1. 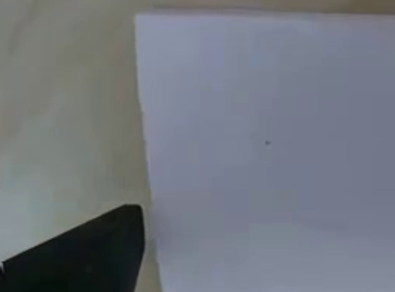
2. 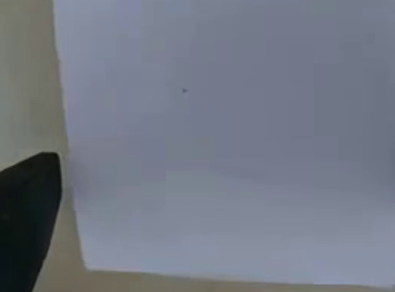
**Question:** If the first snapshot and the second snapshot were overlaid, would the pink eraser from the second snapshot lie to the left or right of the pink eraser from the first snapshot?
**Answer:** left

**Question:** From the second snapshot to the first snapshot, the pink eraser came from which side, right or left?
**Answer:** left

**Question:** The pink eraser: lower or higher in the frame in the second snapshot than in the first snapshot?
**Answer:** higher

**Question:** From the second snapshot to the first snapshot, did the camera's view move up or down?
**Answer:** up

